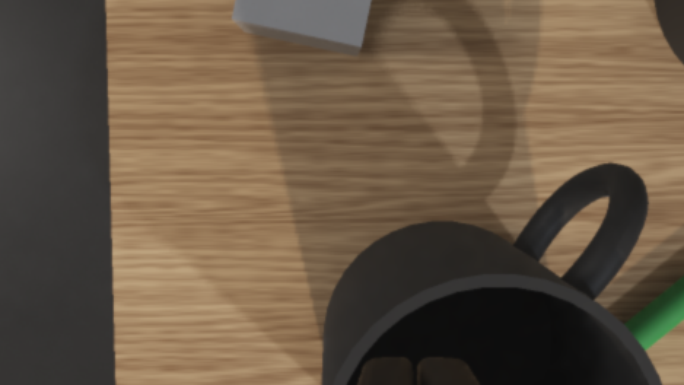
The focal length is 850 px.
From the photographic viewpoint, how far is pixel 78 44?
29.4 centimetres

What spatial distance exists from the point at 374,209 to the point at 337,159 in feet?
0.071

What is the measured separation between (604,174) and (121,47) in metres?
0.166

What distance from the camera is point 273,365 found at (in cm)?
30.4

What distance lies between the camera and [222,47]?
29.5 centimetres

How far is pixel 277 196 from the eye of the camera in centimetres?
29.9

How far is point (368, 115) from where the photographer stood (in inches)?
11.70

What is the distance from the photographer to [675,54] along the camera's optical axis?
0.971 feet

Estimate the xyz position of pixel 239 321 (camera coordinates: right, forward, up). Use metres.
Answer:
(-0.036, 0.303, -0.046)

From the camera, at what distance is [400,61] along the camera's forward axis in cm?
29.6

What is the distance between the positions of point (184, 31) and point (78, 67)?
0.039 meters

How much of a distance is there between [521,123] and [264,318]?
114 mm

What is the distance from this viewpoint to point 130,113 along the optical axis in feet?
0.971

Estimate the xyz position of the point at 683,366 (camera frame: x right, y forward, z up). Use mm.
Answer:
(123, 306, -63)

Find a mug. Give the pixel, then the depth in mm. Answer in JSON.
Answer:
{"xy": [505, 328], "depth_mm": 300}
